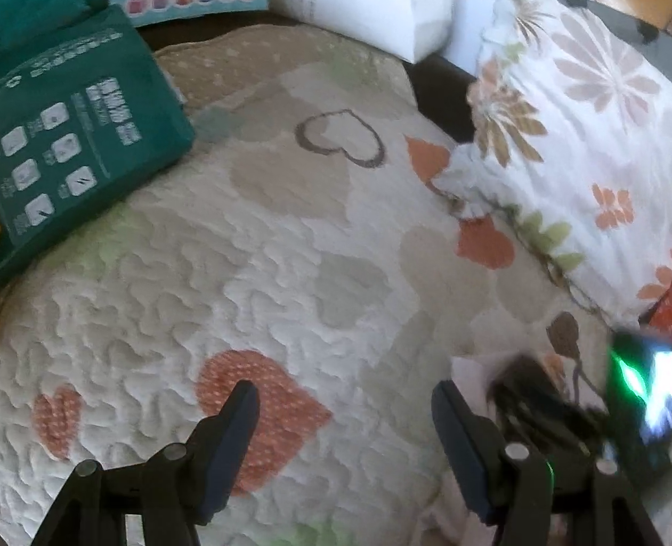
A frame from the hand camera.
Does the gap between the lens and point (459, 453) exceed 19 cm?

No

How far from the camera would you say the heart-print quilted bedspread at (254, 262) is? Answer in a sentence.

That's 23.7 cm.

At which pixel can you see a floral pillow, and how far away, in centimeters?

(590, 156), 30.7 cm

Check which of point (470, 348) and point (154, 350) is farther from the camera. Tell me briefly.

Farther: point (470, 348)

